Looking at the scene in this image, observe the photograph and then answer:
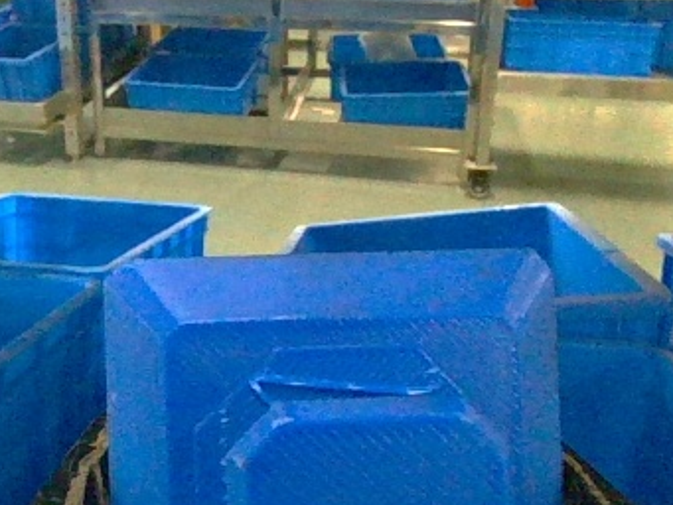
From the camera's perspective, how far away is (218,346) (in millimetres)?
67

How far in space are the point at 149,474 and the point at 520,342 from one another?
3.4 centimetres

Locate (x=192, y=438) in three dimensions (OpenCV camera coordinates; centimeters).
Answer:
(-1.2, 1.6, 6.7)

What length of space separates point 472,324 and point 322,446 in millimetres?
17

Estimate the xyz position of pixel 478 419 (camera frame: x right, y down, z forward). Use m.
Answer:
(0.012, 0.014, 0.069)

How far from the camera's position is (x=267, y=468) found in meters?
0.064

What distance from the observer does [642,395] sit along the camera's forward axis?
62.7 centimetres

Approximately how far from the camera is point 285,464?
6.5 cm

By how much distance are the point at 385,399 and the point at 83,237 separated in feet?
3.712

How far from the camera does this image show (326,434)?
6.5 cm

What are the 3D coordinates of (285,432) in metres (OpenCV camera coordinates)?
(-0.004, 0.015, 0.065)

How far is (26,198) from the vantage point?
44.37 inches

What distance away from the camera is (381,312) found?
70 mm

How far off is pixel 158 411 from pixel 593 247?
0.805 m

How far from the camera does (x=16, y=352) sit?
0.524 metres

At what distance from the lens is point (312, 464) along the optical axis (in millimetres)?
65
